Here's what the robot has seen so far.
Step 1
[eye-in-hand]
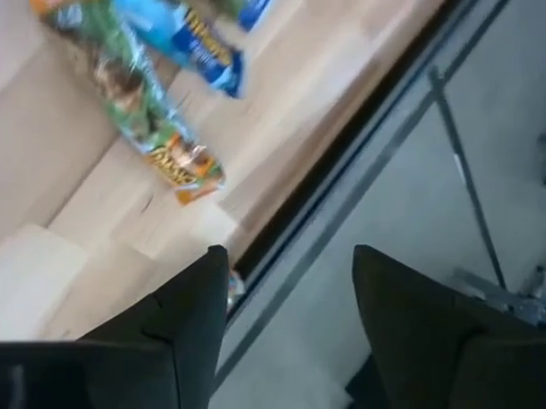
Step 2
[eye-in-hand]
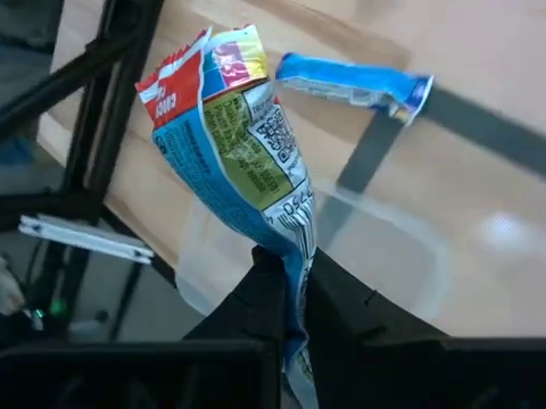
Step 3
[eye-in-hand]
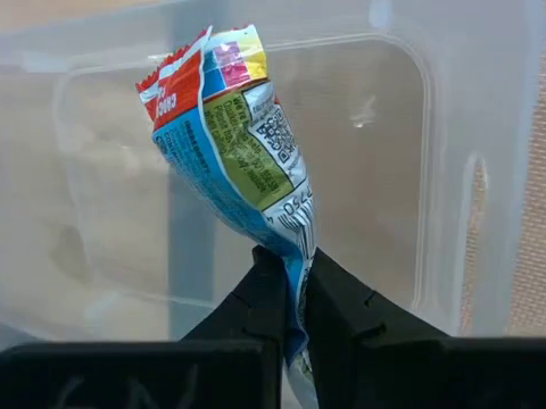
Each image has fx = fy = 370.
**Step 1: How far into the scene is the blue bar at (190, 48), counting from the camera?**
roughly 18.5 cm

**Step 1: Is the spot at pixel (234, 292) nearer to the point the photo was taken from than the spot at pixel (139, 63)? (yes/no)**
no

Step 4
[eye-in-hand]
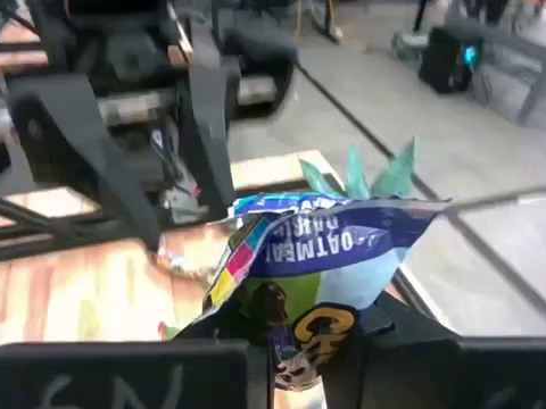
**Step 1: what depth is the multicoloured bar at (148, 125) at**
roughly 19.2 cm

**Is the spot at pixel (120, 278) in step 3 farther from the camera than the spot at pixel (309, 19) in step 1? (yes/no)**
no

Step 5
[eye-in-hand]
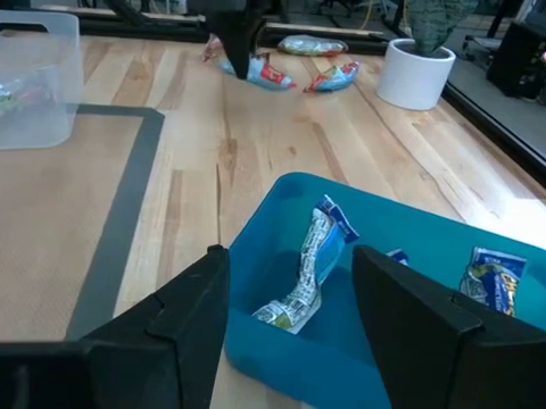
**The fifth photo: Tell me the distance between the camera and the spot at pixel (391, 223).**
roughly 25.0 cm

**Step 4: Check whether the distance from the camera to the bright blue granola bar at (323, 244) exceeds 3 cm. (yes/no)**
yes

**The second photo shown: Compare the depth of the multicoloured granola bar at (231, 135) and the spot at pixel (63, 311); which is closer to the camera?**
the multicoloured granola bar at (231, 135)

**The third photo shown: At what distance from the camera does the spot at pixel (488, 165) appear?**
roughly 12.7 cm

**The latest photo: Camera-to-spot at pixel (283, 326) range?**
roughly 20.4 cm

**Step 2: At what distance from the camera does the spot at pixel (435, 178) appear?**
roughly 28.6 cm

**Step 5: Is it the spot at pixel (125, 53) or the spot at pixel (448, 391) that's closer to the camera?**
the spot at pixel (448, 391)

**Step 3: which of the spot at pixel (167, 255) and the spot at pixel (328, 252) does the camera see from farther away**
the spot at pixel (167, 255)

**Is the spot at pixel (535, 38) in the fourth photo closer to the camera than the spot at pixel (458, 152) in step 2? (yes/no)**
no

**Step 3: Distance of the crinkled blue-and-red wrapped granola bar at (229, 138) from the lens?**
roughly 7.7 cm

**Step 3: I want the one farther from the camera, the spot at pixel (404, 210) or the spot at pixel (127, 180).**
the spot at pixel (127, 180)

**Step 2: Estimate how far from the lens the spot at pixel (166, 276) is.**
roughly 44.9 cm

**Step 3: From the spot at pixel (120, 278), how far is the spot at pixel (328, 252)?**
roughly 12.1 cm

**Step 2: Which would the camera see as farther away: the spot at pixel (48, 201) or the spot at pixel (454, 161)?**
the spot at pixel (48, 201)

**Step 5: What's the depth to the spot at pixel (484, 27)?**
roughly 420.6 cm

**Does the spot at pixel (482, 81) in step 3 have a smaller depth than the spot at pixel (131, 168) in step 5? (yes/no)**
yes

